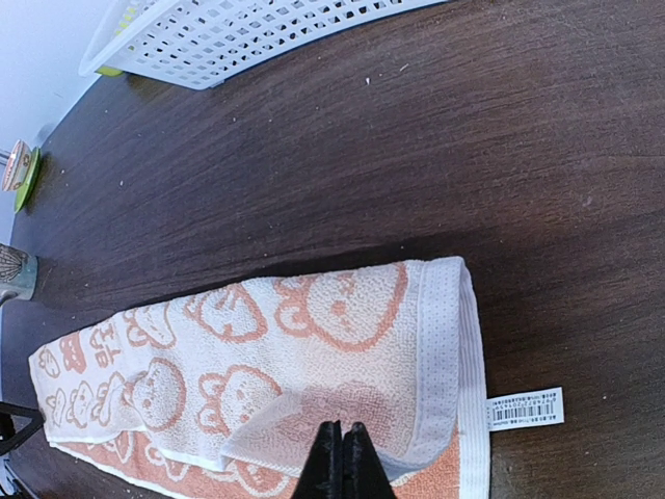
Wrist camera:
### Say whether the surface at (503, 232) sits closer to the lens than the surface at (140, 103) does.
yes

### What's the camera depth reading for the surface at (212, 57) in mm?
Somewhere near 215 millimeters.

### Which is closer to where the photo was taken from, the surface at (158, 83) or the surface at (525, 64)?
The surface at (525, 64) is nearer the lens.

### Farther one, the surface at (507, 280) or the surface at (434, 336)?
My answer is the surface at (507, 280).

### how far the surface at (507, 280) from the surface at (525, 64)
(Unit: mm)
Best guess: 117 millimeters.

